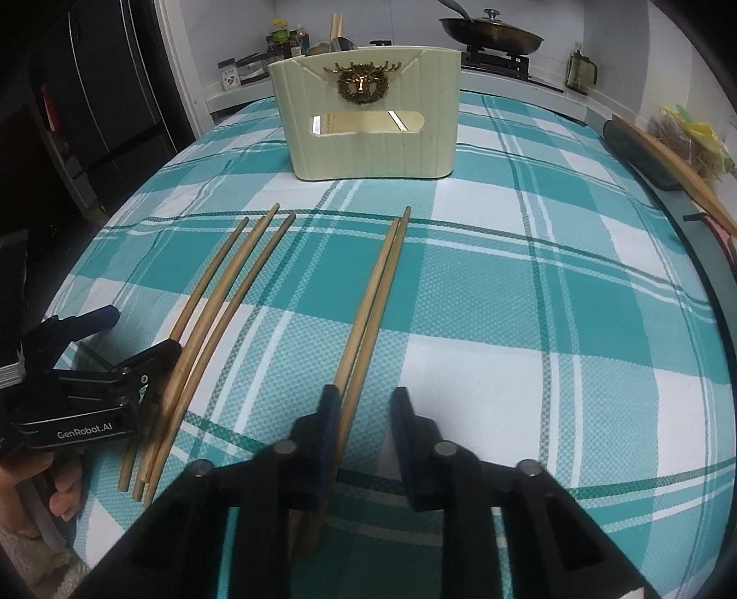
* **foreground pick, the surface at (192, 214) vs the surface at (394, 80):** The surface at (394, 80)
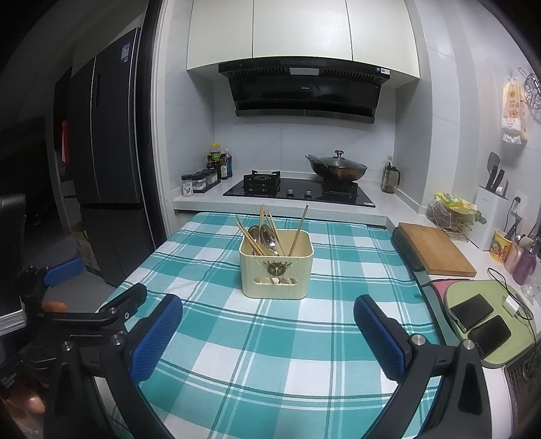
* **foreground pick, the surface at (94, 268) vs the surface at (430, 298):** The surface at (430, 298)
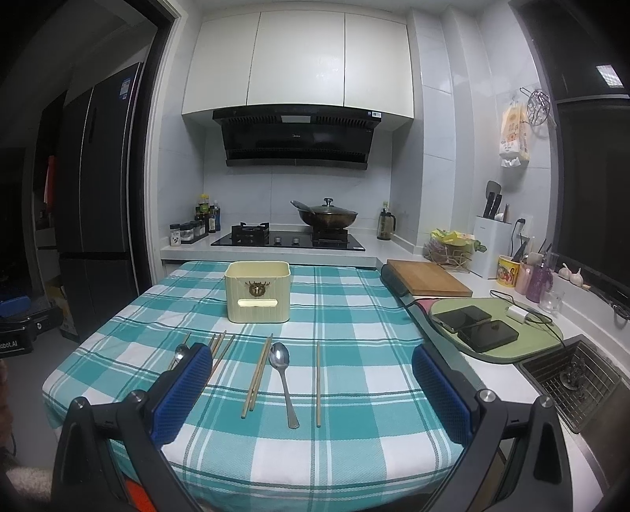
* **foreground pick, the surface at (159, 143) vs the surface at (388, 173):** The surface at (159, 143)
